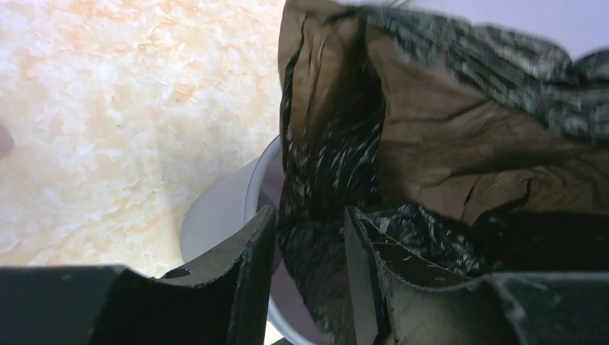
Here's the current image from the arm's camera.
The spot at (54,257) sits 38 centimetres from the camera.
The spot at (76,184) lies at roughly 41 centimetres from the camera.
The camera is separated from the spot at (175,82) by 52 centimetres.
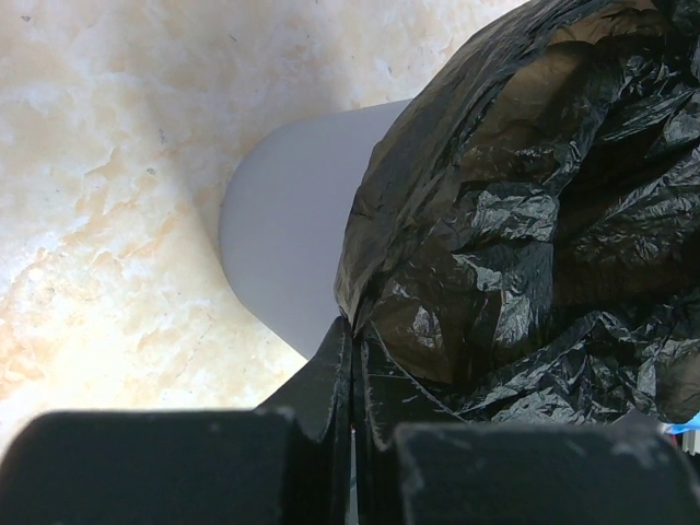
The spot at (171,240) sits 35 centimetres from the camera.
The spot at (415,334) lies at roughly 14 centimetres from the camera.
The camera is separated from the spot at (208,171) by 36 centimetres.
